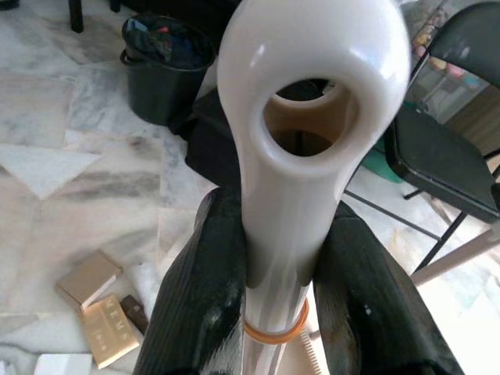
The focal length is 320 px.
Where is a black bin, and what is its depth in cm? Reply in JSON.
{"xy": [167, 55], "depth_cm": 91.3}
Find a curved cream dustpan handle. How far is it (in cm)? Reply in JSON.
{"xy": [280, 43], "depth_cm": 5.4}
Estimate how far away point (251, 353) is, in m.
0.116
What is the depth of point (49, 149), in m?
0.905
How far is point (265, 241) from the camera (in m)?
0.072
